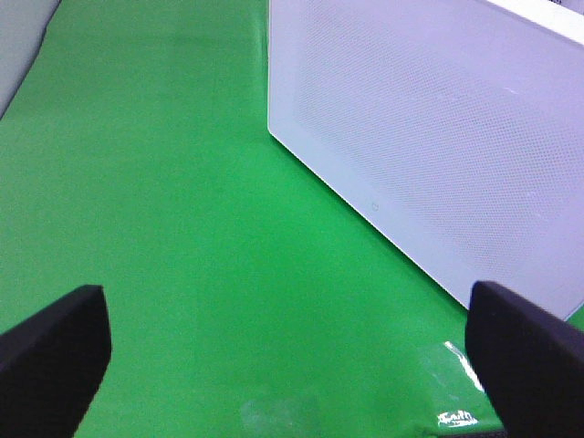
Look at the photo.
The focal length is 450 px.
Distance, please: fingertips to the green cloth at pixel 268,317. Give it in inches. 10.3
